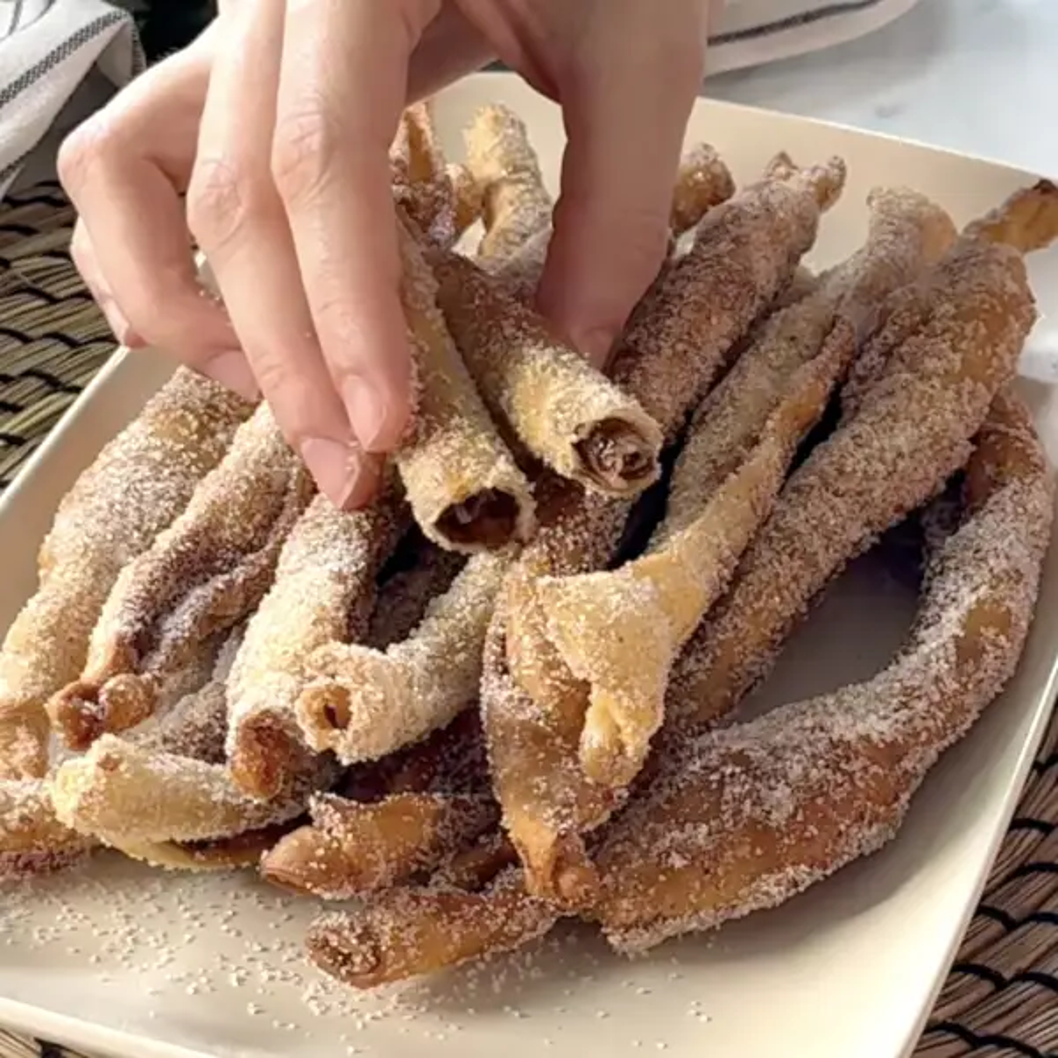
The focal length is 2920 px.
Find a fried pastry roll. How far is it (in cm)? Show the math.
Pixel: (593, 524)
Edge pixels: (529, 889), (773, 164)
Apparent size = √((773 − 529)² + (889 − 164)²) = 765 px
Real size ≈ 12.5 cm
Depth = focal length × real size ÷ apparent size = 2920 × 12.5 ÷ 765 = 47.7 cm
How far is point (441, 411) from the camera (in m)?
0.469
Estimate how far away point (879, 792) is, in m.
0.467
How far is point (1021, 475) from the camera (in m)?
0.521
